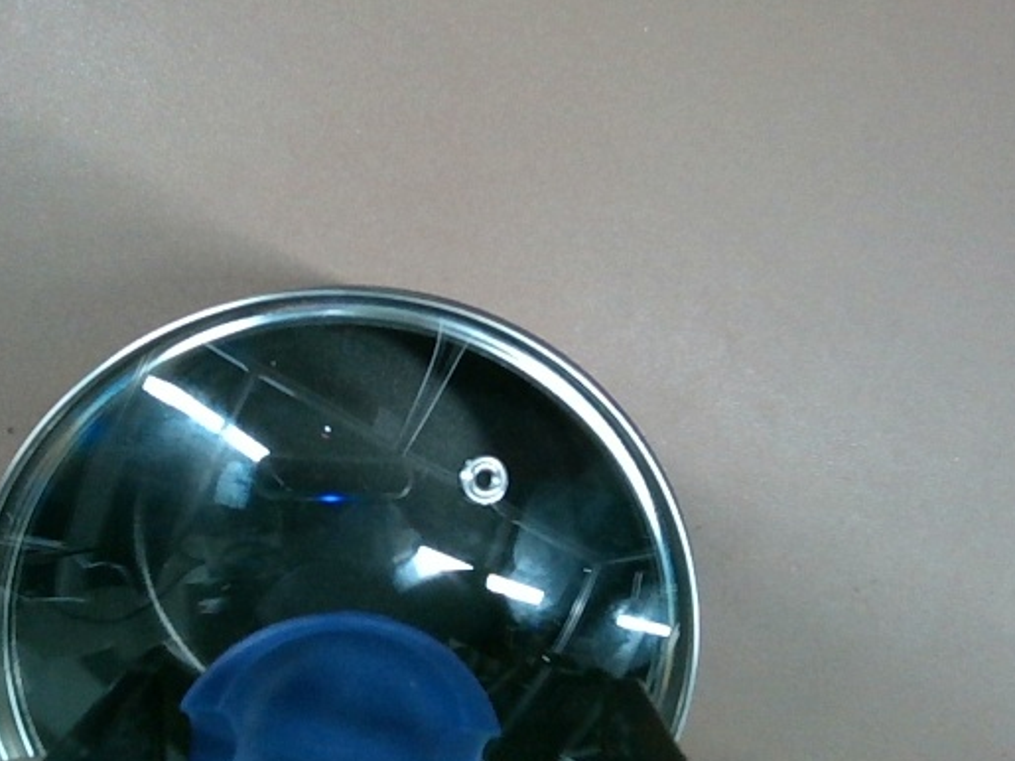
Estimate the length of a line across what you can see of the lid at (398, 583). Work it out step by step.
Physical size ~ 16.7 cm
Opposite edges: (11, 466), (692, 673)
Apparent size = sqrt((692 - 11)**2 + (673 - 466)**2) = 712 px
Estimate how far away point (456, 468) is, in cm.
22.4
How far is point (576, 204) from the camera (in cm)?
24.4
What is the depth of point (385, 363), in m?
0.213
